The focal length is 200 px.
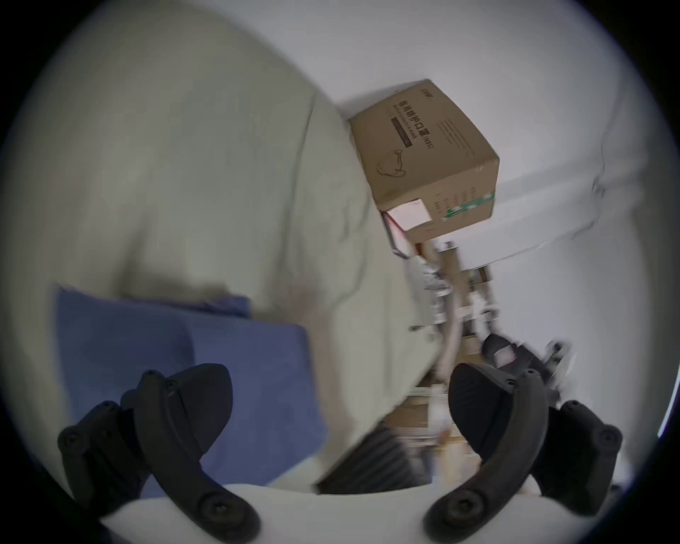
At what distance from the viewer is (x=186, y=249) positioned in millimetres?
151

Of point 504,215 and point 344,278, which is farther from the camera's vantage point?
point 504,215

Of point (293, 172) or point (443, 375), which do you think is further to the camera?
point (443, 375)

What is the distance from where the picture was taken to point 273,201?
0.877 feet

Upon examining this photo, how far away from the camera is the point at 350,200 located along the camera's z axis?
1.644 feet

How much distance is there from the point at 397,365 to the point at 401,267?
0.380 m

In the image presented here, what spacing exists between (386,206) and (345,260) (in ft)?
1.408

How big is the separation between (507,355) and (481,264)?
9.824 feet

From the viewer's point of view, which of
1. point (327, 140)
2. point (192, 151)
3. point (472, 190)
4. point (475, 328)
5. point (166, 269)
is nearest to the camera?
point (166, 269)

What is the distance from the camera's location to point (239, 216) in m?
0.212

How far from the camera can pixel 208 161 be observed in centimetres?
18.4

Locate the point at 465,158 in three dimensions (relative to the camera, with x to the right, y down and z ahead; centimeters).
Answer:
(43.1, -39.7, 53.6)

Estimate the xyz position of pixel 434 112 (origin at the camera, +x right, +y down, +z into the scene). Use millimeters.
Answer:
(398, -680, 610)

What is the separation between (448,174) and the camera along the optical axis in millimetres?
571

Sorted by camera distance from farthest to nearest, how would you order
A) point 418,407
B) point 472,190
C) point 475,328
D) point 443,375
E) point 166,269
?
point 475,328 → point 418,407 → point 443,375 → point 472,190 → point 166,269

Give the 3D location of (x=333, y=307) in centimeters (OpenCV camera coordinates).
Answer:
(-1.1, 5.5, 31.3)

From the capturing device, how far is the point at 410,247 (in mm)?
941

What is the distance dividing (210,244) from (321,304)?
172 millimetres

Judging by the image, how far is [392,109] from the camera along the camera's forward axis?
73.1cm

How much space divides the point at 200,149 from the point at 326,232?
0.803 feet

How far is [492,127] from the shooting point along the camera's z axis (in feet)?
2.823

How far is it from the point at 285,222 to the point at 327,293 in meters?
0.124

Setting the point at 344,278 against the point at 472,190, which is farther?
the point at 472,190
